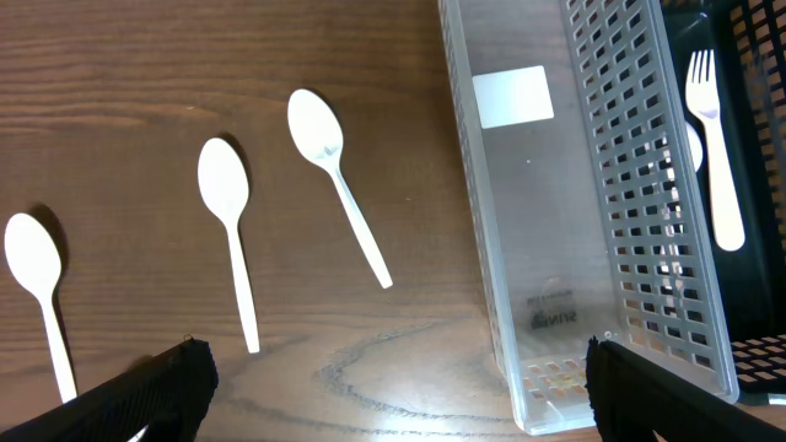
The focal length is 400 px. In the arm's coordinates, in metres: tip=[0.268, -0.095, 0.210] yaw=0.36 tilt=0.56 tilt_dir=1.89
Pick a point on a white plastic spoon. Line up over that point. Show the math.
White plastic spoon: pixel (31, 251)
Where the gripper would land: (387, 291)
Error right in the image ≈ -0.278 m
Error up in the image ≈ 0.029 m
Image right, in the arm's axes = (cos(yaw), sin(yaw)) = (cos(0.36), sin(0.36)) = (0.936, 0.352)
Image up, in the arm's axes = (-sin(yaw), cos(yaw)) = (-0.352, 0.936)
Move = error right × image right + error up × image up = -0.278 × (0.936, 0.352) + 0.029 × (-0.352, 0.936) = (-0.270, -0.071) m
New position = tip + move = (0.268, -0.095) + (-0.270, -0.071) = (-0.002, -0.166) m
Distance to move = √((-0.270)² + (-0.071)²) = 0.279 m
Lined up already (within 0.02 m)? 0.279 ≥ 0.02, so no
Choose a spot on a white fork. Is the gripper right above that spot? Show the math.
White fork: pixel (703, 100)
Where the gripper would land: (387, 291)
Error right in the image ≈ 0.251 m
Error up in the image ≈ 0.154 m
Image right, in the arm's axes = (cos(yaw), sin(yaw)) = (cos(0.36), sin(0.36)) = (0.936, 0.352)
Image up, in the arm's axes = (-sin(yaw), cos(yaw)) = (-0.352, 0.936)
Move = error right × image right + error up × image up = 0.251 × (0.936, 0.352) + 0.154 × (-0.352, 0.936) = (0.181, 0.232) m
New position = tip + move = (0.268, -0.095) + (0.181, 0.232) = (0.449, 0.137) m
Distance to move = √(0.181² + 0.232²) = 0.294 m
Lined up (within 0.02 m)? 0.294 ≥ 0.02, so no
